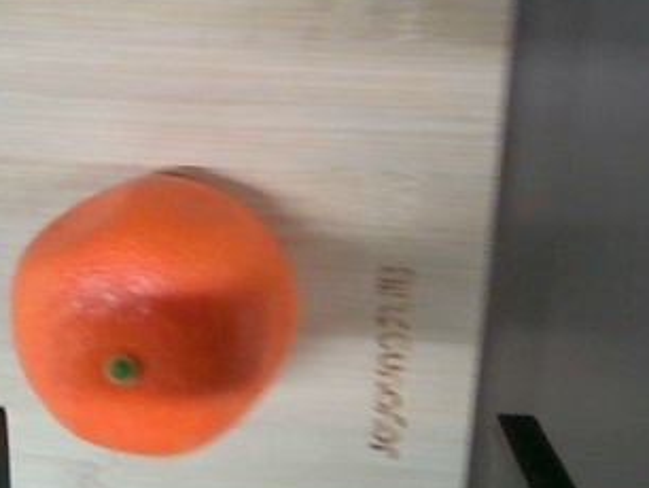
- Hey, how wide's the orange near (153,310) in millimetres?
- 75mm
